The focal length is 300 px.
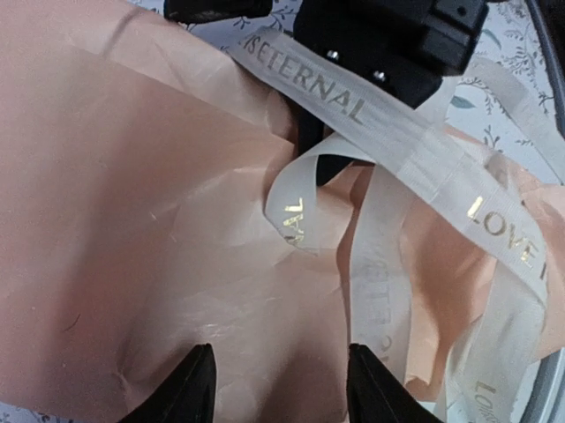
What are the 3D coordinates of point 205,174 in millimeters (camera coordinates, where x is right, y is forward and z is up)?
(-35, 138, 15)

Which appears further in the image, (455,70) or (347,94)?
(347,94)

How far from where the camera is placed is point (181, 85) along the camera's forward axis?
0.139 m

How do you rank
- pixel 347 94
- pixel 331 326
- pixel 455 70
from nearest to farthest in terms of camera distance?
pixel 455 70
pixel 347 94
pixel 331 326

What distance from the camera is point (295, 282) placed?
0.140m

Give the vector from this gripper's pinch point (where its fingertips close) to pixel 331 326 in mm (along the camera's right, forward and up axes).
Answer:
(24, 38, -4)

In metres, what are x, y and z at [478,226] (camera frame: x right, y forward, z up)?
(0.072, 0.094, -0.007)

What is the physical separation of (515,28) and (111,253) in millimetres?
383

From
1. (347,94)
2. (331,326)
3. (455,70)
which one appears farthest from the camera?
(331,326)

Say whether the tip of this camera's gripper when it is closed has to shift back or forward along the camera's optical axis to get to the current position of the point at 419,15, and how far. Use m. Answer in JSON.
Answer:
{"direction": "back", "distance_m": 0.018}

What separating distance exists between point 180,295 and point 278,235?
0.055 meters

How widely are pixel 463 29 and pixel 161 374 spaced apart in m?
0.186

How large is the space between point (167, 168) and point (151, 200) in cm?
1.6

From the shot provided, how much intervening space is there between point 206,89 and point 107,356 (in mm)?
141

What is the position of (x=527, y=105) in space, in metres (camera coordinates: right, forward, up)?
(0.199, 0.176, 0.082)

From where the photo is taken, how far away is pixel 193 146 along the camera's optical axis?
0.416ft

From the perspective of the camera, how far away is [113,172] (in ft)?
0.368

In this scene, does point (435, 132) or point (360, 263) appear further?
point (360, 263)

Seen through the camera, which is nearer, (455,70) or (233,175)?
(455,70)

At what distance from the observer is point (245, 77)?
14.6cm

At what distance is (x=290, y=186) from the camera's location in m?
0.138

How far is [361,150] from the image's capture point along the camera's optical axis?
0.112 metres

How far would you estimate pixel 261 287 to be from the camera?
139 mm

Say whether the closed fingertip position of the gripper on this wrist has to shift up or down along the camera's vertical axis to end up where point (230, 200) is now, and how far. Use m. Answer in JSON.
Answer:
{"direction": "up", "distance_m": 0.055}

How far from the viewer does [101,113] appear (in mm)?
100

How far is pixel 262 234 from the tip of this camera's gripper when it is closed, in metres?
0.064

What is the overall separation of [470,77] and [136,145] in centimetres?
23.1
